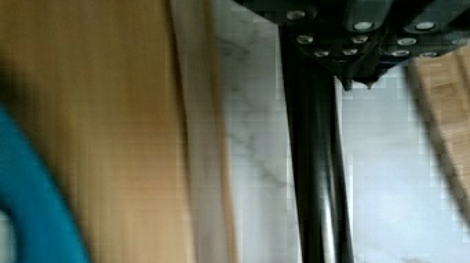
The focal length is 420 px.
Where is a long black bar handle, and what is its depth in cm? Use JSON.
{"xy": [309, 81], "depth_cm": 15.2}
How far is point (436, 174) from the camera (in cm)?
25.9
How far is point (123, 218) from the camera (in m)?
0.14
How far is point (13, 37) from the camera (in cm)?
13.3
